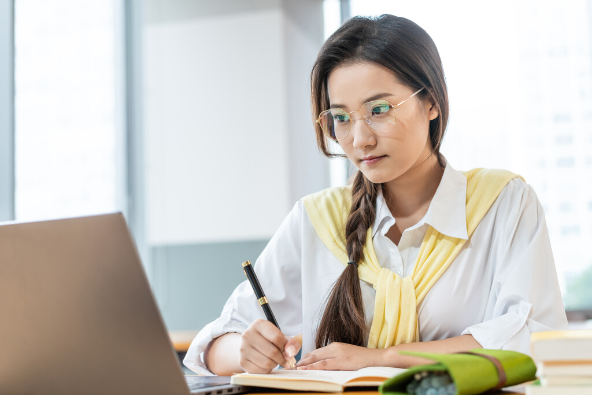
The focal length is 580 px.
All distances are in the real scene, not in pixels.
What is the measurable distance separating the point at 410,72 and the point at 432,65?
0.08 metres

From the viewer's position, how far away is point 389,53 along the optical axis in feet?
4.07

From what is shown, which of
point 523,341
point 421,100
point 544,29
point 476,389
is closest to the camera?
point 476,389

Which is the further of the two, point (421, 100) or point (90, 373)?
point (421, 100)

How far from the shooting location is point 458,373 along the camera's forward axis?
63cm

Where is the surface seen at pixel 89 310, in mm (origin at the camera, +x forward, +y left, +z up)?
(708, 253, -139)

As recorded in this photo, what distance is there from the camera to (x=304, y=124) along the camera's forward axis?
334 centimetres

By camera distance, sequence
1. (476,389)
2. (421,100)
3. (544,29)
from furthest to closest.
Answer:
(544,29) > (421,100) > (476,389)

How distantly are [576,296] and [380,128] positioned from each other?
7.72 feet

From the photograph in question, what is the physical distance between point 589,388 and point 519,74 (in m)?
2.92

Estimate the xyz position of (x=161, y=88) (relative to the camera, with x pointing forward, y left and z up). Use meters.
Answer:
(3.40, 0.79, 0.64)

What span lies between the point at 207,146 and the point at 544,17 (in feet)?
6.64

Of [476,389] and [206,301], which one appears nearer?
[476,389]

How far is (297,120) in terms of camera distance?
329cm

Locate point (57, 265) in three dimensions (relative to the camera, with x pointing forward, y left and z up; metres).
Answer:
(0.69, 0.29, -0.08)

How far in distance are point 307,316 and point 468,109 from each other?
2.24 meters

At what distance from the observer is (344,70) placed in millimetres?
1286

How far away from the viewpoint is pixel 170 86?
338cm

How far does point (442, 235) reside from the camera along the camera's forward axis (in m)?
1.29

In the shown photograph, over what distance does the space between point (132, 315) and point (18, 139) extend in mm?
2351

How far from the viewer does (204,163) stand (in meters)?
3.30

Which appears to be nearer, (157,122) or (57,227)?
(57,227)

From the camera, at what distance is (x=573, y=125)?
312 centimetres
